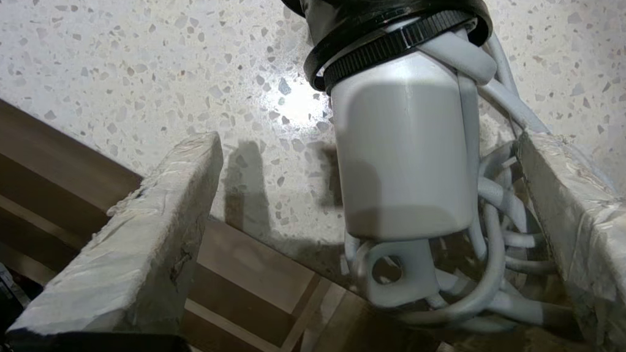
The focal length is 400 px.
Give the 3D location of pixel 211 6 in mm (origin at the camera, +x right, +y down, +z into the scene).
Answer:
(-38, -64, 149)

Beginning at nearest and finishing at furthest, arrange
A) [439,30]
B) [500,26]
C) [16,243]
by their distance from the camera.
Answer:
[439,30]
[500,26]
[16,243]

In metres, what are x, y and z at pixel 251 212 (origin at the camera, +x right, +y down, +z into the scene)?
(-0.024, 0.014, 0.153)

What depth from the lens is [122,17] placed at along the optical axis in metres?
0.15

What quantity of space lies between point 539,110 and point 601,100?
23 millimetres

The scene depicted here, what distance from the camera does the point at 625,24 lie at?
13.5 centimetres

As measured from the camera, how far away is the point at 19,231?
2.238ft

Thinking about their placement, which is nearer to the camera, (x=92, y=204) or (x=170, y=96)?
(x=170, y=96)

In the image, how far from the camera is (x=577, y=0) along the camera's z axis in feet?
0.45

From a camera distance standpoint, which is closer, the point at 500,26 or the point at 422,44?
the point at 422,44

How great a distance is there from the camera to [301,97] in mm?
148

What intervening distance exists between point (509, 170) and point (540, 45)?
4.8 centimetres

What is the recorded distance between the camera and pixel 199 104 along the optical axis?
0.496 feet

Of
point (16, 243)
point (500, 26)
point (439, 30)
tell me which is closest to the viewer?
point (439, 30)

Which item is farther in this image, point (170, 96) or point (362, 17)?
point (170, 96)

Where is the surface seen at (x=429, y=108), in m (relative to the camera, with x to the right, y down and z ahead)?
(0.030, -0.018, 0.100)

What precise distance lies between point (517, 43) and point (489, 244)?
0.07 m

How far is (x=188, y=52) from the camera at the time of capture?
150 mm

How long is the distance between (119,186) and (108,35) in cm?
67.6

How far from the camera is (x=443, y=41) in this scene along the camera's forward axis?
97mm

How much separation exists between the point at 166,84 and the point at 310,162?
0.205 ft

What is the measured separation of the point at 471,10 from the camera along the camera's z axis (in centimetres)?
9.6

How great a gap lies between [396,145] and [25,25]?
0.489 ft
